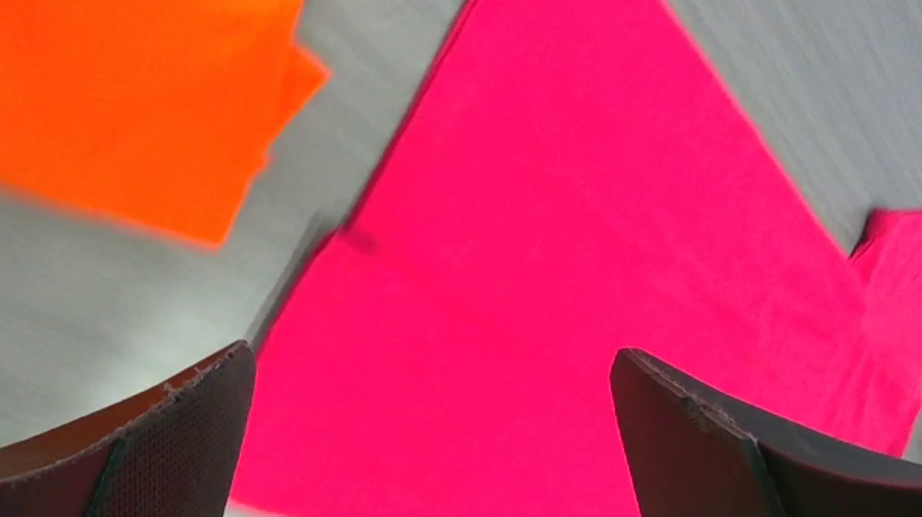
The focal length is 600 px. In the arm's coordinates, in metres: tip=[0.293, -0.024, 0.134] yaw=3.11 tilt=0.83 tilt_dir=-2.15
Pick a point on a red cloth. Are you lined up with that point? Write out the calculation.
Red cloth: pixel (577, 202)
Spot straight below the gripper: (297, 281)
Error right in the picture ≈ 0.151 m
Error up in the picture ≈ 0.030 m
Picture right, in the arm's axes = (cos(yaw), sin(yaw)) = (cos(3.11), sin(3.11)) = (-1.000, 0.032)
Picture up, in the arm's axes = (-sin(yaw), cos(yaw)) = (-0.032, -1.000)
Move = error right · picture right + error up · picture up = 0.151 · (-1.000, 0.032) + 0.030 · (-0.032, -1.000) = (-0.152, -0.025) m
New position = tip + move = (0.293, -0.024) + (-0.152, -0.025) = (0.141, -0.049) m
Length of the move = √((-0.152)² + (-0.025)²) = 0.154 m
Lined up (within 0.02 m)? 0.154 ≥ 0.02, so no
